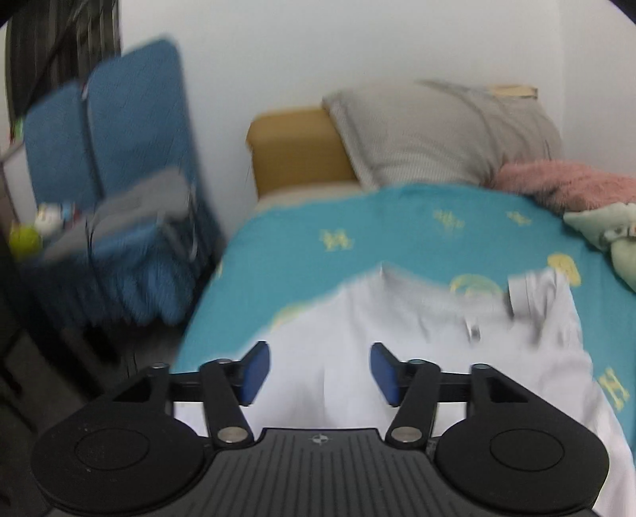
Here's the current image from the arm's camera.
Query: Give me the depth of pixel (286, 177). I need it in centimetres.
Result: 69.6 centimetres
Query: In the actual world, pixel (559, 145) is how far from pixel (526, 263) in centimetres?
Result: 59.2 centimetres
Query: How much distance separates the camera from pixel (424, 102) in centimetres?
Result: 56.7 centimetres
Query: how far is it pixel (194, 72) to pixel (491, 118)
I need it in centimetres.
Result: 83.4 centimetres
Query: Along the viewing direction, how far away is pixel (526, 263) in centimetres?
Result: 35.7 centimetres
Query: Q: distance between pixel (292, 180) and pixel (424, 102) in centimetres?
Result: 37.1 centimetres
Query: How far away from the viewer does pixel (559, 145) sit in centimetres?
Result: 59.7 centimetres
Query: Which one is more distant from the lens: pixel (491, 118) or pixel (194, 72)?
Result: Pixel (194, 72)
